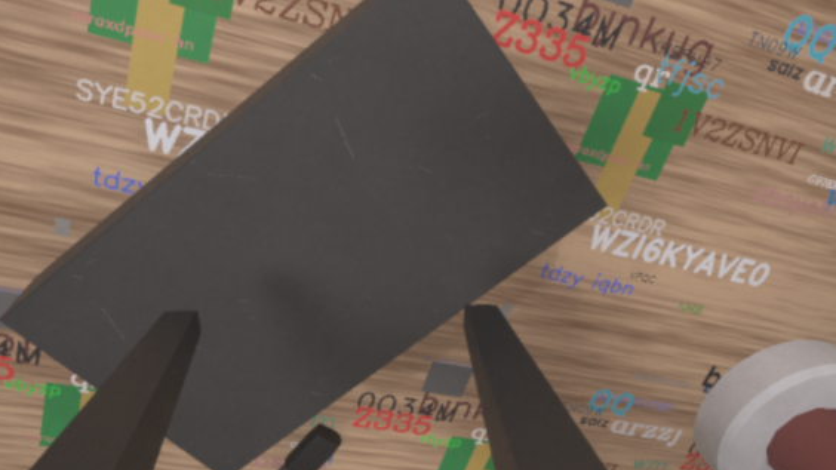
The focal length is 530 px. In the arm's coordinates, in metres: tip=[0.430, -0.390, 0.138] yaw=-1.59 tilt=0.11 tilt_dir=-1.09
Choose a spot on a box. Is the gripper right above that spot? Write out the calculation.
Box: at (322, 221)
Going straight down, the gripper lands at: (325, 230)
Offset right in the picture: about -0.001 m
Offset up in the picture: about 0.004 m
Picture right, in the arm's axes = (cos(yaw), sin(yaw)) = (cos(-1.59), sin(-1.59)) = (-0.019, -1.000)
Picture up, in the arm's axes = (-sin(yaw), cos(yaw)) = (1.000, -0.019)
Move = offset right * picture right + offset up * picture up = -0.001 * (-0.019, -1.000) + 0.004 * (1.000, -0.019) = (0.004, 0.001) m
Goal = tip + move = (0.430, -0.390) + (0.004, 0.001) = (0.434, -0.389) m
Length of the move = sqrt(0.004^2 + 0.001^2) = 0.004 m
Lined up (within 0.02 m)? 0.004 < 0.02, so yes
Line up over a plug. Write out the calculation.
Plug: at (307, 457)
Going straight down, the gripper lands at: (325, 230)
Offset right in the picture: about -0.014 m
Offset up in the picture: about -0.124 m
Picture right, in the arm's axes = (cos(yaw), sin(yaw)) = (cos(-1.59), sin(-1.59)) = (-0.019, -1.000)
Picture up, in the arm's axes = (-sin(yaw), cos(yaw)) = (1.000, -0.019)
Move = offset right * picture right + offset up * picture up = -0.014 * (-0.019, -1.000) + (-0.124) * (1.000, -0.019) = (-0.124, 0.016) m
Goal = tip + move = (0.430, -0.390) + (-0.124, 0.016) = (0.306, -0.374) m
Length of the move = sqrt((-0.124)^2 + 0.016^2) = 0.125 m
Lined up before moving (within 0.02 m)? 0.125 >= 0.02, so no
